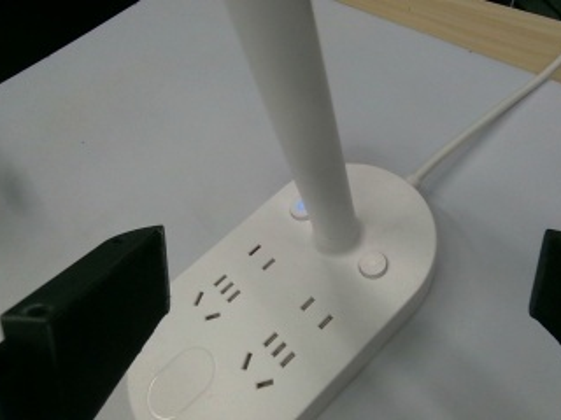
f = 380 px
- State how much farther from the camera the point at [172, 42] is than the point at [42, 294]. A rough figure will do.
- 356 millimeters.
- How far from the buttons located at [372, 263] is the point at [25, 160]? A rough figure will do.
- 347 millimeters.
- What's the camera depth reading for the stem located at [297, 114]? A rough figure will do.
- 120 millimeters.
